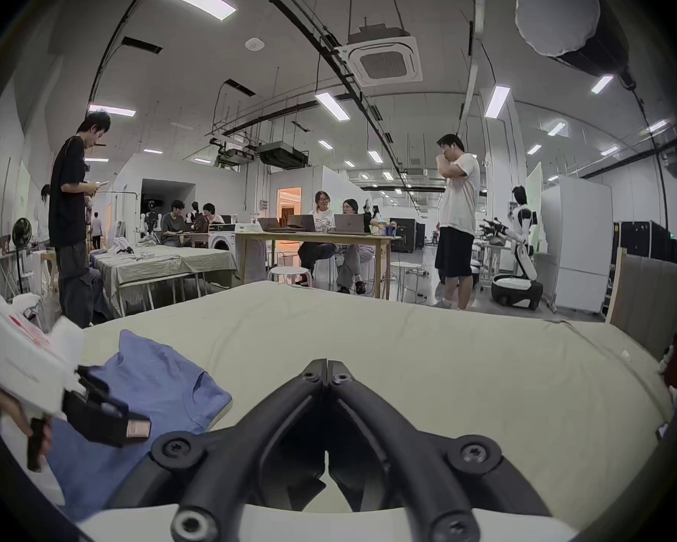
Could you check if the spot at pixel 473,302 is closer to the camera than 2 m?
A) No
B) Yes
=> A
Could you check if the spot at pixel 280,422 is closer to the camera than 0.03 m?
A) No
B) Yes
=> A
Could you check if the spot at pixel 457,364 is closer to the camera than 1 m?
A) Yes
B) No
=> A
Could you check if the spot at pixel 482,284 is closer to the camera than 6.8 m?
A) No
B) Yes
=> B
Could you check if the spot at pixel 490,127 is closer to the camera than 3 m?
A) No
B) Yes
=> A
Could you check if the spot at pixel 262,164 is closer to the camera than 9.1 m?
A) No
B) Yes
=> B
